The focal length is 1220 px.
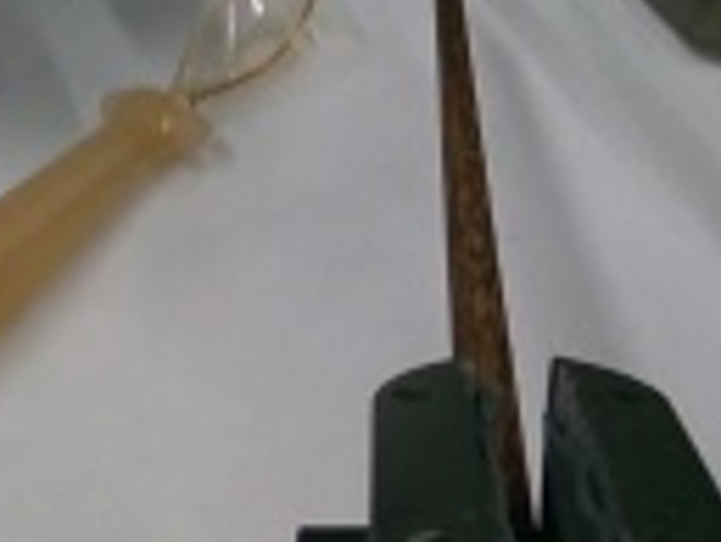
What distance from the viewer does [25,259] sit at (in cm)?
22.8

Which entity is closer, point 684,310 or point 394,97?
point 684,310

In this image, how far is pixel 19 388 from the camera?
0.718 ft

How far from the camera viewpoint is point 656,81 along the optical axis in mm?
261

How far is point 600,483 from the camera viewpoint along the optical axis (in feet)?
0.273

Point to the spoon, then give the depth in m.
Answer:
[41, 226], 0.231 m

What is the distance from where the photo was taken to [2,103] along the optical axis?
0.277m

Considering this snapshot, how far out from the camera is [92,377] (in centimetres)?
21.9

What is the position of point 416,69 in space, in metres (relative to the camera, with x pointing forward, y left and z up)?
(0.272, -0.013, 0.044)

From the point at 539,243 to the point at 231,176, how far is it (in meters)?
0.066

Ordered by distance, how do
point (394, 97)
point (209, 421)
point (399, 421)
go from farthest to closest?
point (394, 97) → point (209, 421) → point (399, 421)

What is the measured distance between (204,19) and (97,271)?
0.082 meters

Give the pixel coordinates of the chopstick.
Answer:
[466,176]

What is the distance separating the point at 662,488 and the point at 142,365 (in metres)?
0.151

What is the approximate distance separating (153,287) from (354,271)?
0.039m

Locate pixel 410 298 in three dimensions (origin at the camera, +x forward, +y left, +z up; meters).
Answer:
(0.225, -0.009, -0.005)

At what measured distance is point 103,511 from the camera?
199 mm

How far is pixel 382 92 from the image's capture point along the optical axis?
0.268m

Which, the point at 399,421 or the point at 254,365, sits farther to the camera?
the point at 254,365
